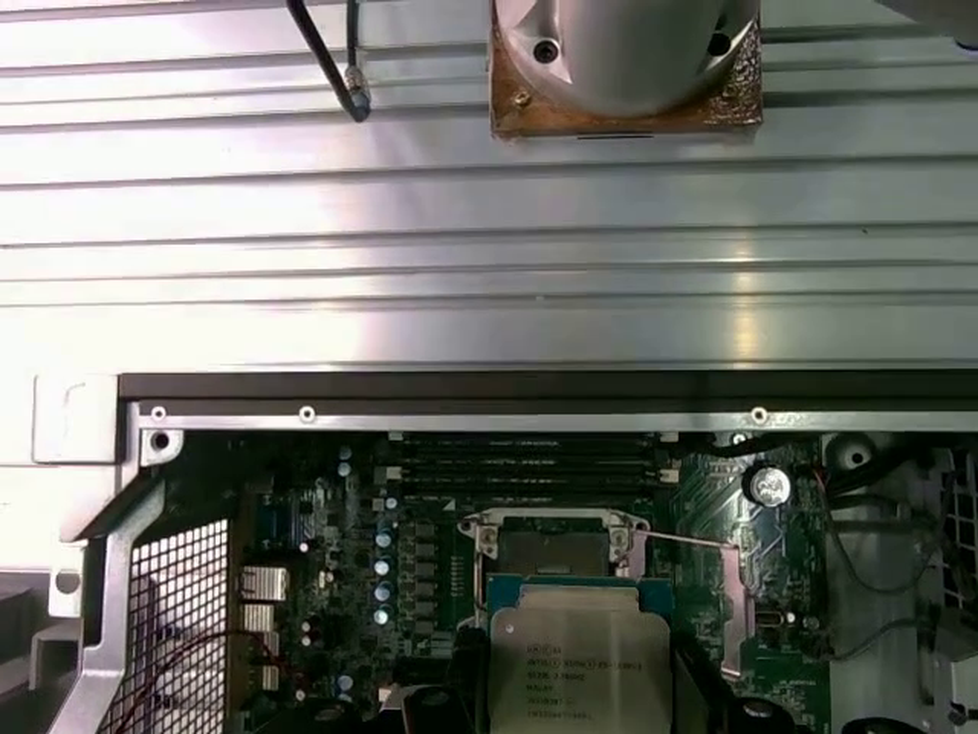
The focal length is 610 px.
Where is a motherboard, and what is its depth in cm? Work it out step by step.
Position in the image: (391, 542)
Edges: (242, 573), (826, 586)
Size in the image = √((826 - 242)² + (586 - 573)²) = 584 px
Actual size ≈ 30.1 cm
Distance = focal length × actual size / size in the image = 610 × 30.1 / 584 = 31.4 cm
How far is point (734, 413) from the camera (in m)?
0.178
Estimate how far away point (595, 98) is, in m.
0.330
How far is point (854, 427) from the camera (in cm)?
17.6
